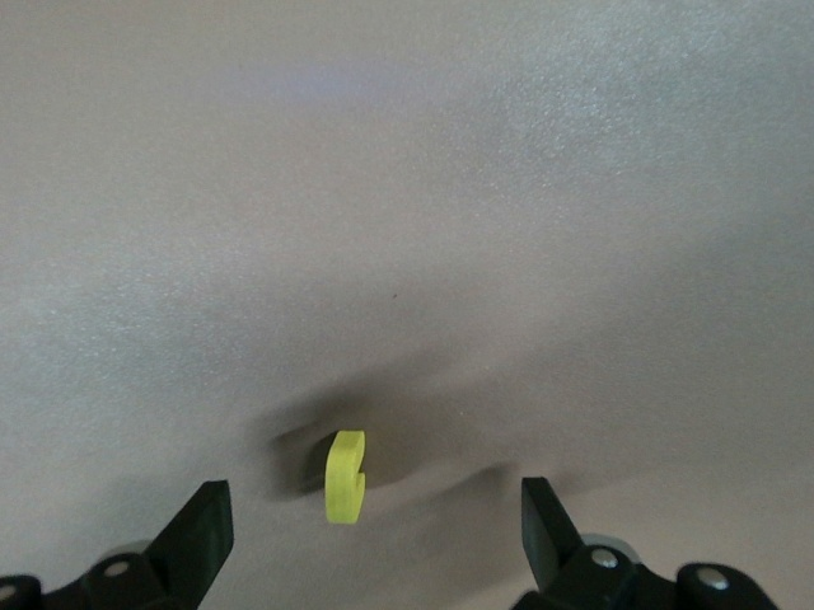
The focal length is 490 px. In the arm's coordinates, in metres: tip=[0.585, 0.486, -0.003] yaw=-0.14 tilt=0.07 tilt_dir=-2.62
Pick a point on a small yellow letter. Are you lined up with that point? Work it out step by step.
Small yellow letter: pixel (344, 475)
Where the gripper would land: (377, 485)
Error right in the picture: about -0.006 m
Error up in the picture: about 0.016 m
Picture right, in the arm's axes = (cos(yaw), sin(yaw)) = (cos(-0.14), sin(-0.14)) = (0.990, -0.140)
Picture up, in the arm's axes = (-sin(yaw), cos(yaw)) = (0.140, 0.990)
Move = error right * picture right + error up * picture up = -0.006 * (0.990, -0.140) + 0.016 * (0.140, 0.990) = (-0.004, 0.017) m
New position = tip + move = (0.585, 0.486) + (-0.004, 0.017) = (0.581, 0.503) m
Length of the move = sqrt((-0.004)^2 + 0.017^2) = 0.017 m
Lined up (within 0.02 m)? 0.017 < 0.02, so yes
